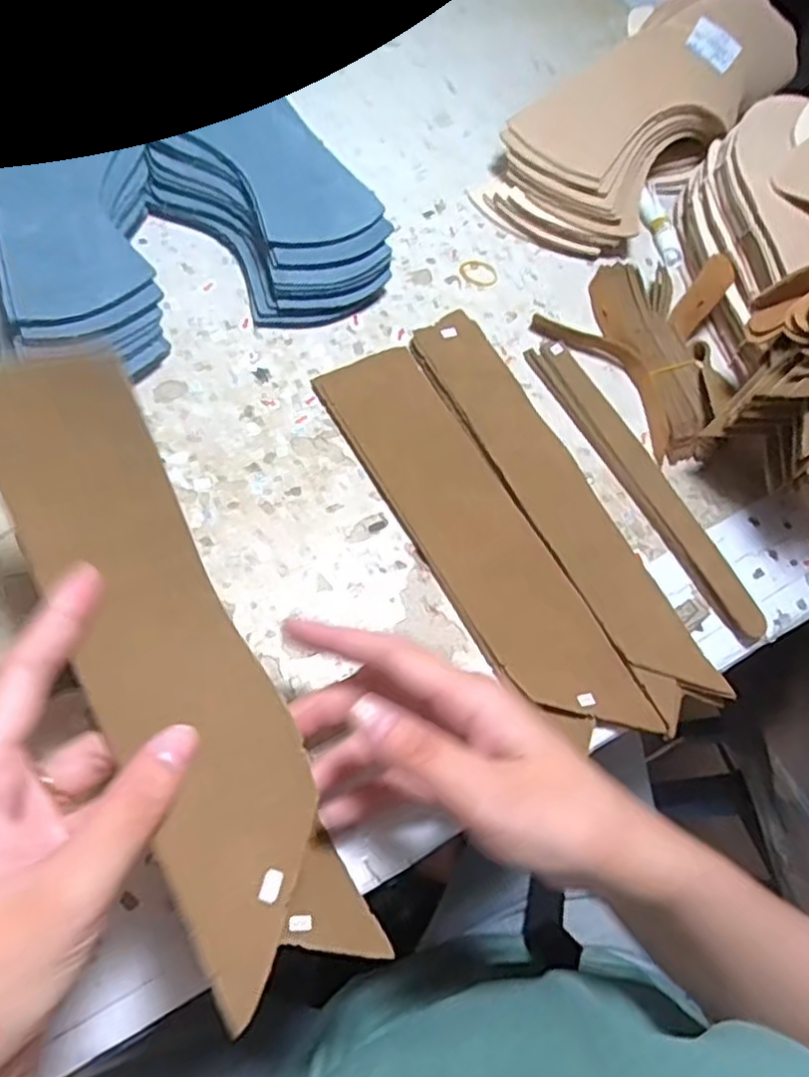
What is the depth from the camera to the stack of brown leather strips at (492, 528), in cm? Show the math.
Opposite edges: (354, 362), (595, 723)
Real size across the line of sight ~ 21.8 cm
Size in pixels = sqrt((595 - 354)**2 + (723 - 362)**2) = 434 px
Focal length ~ 720 px
Depth = focal length * real size / size in pixels = 720 * 21.8 / 434 = 36.2 cm
